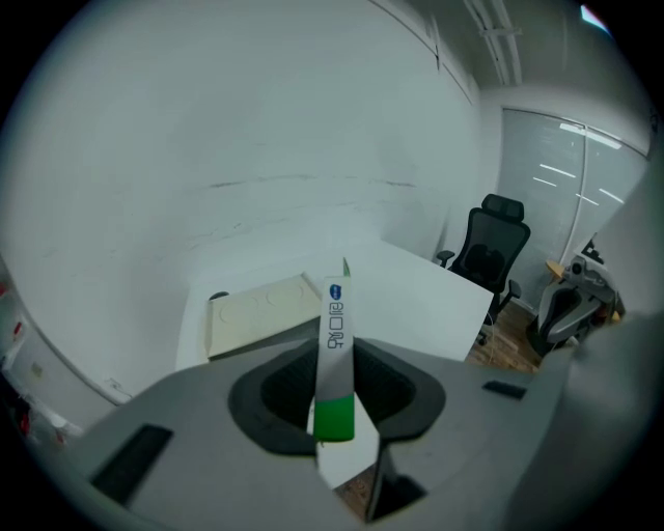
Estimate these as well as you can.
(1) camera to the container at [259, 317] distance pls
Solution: Somewhere near 10.2 inches.
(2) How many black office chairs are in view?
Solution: One
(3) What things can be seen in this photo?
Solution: There is a white and green box, a gripper, a white table with a cream-colored object on it, a black office chair and a white wall.
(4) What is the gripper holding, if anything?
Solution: It is holding a slim white box with a green end.
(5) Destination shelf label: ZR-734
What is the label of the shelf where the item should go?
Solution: ZR-734
